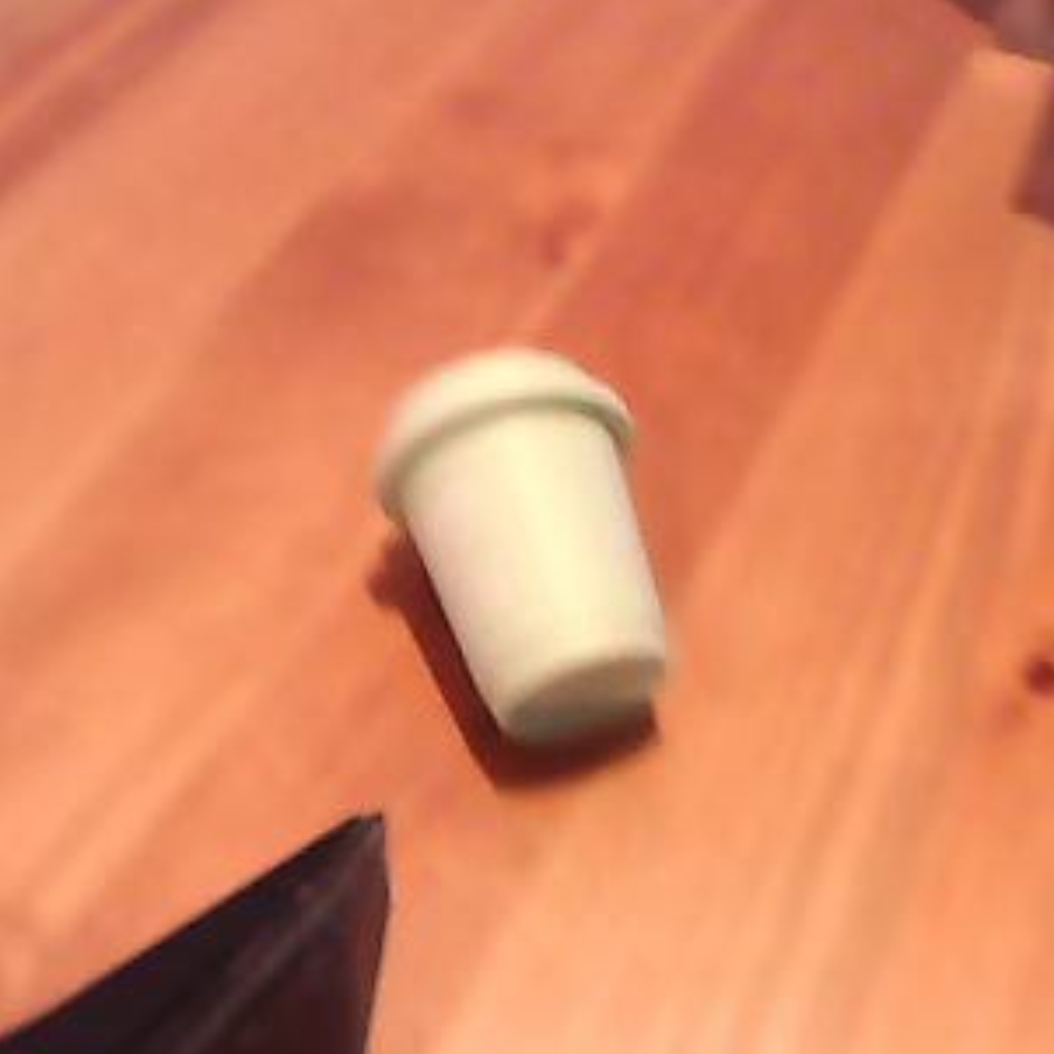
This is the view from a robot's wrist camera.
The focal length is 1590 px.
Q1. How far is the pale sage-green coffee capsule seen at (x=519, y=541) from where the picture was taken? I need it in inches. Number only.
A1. 8.0

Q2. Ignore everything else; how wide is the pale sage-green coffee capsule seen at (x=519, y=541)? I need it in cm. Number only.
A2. 2.9

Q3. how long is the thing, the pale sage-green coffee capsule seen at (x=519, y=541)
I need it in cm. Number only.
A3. 5.3

